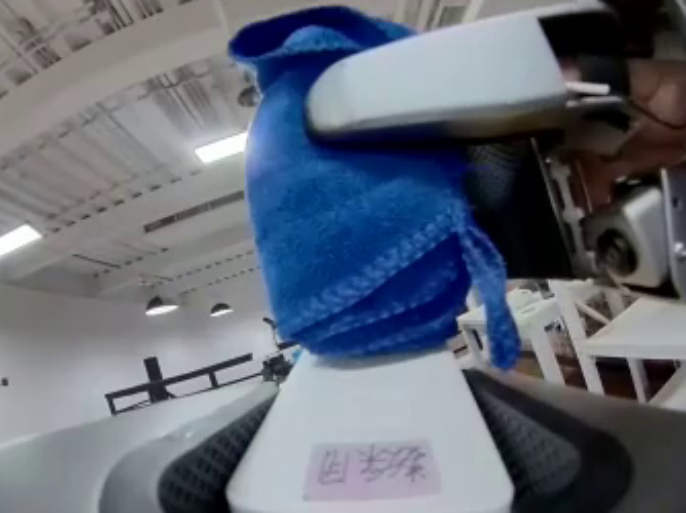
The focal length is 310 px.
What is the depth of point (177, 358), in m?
3.943
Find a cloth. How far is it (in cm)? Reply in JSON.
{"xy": [372, 249], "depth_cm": 9.9}
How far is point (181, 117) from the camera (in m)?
2.208
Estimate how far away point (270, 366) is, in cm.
206.1
